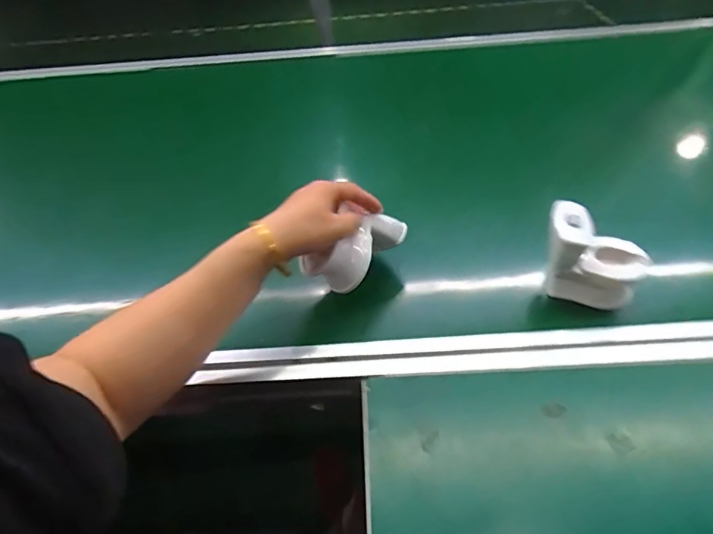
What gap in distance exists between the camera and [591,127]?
1.264 m

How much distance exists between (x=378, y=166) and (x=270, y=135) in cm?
38.8

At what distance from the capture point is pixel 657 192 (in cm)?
154.7

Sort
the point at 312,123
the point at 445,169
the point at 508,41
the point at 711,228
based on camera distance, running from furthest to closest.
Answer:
the point at 711,228
the point at 445,169
the point at 312,123
the point at 508,41

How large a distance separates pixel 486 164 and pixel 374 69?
49.9 centimetres

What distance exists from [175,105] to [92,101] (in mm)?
184

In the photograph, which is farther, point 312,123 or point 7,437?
point 312,123

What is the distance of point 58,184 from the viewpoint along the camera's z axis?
4.936ft

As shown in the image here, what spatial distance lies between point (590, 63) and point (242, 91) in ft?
2.819

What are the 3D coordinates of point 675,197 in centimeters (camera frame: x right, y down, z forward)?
(110.4, -24.2, 155.2)

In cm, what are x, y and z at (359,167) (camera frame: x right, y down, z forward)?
(0.8, -31.4, 141.6)

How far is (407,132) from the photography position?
51.93 inches

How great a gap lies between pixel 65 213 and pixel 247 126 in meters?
0.906

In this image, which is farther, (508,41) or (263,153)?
(263,153)

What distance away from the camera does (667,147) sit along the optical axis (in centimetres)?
142.9

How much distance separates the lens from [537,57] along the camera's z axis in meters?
1.125

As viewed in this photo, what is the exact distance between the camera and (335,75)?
3.564 ft

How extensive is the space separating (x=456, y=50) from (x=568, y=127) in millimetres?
429

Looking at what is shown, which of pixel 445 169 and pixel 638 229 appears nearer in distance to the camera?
pixel 445 169

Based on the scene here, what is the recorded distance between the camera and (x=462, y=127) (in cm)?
129.8

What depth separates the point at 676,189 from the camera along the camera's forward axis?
1538 millimetres

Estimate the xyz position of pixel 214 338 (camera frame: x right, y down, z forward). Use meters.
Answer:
(-0.133, 0.067, 0.422)

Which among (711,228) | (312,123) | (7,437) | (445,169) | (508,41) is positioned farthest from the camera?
(711,228)
